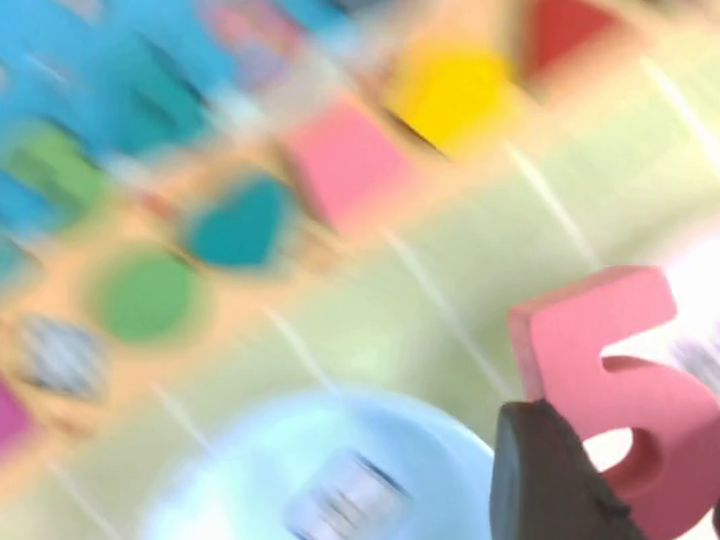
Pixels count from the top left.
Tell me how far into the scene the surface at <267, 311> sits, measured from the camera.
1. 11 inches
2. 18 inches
1
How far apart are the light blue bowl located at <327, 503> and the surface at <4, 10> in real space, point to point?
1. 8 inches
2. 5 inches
1
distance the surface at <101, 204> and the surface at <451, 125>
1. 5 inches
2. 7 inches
1
